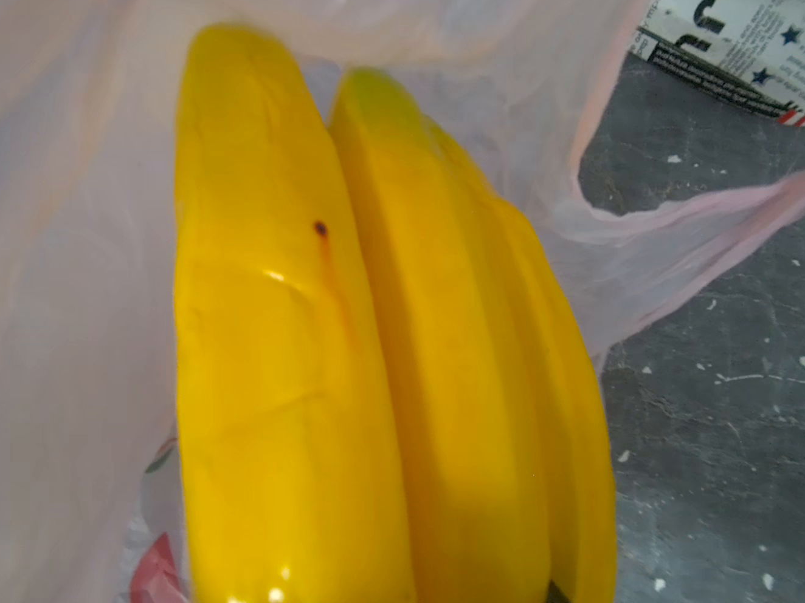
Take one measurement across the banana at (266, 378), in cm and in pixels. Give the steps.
Actual size ≈ 3.0 cm
Edges: (178, 385), (385, 369)
Size in the image = sqrt((385 - 178)^2 + (385 - 369)^2) = 208 px
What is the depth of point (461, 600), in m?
0.065
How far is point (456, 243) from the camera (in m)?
0.077
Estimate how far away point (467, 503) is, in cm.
6.7
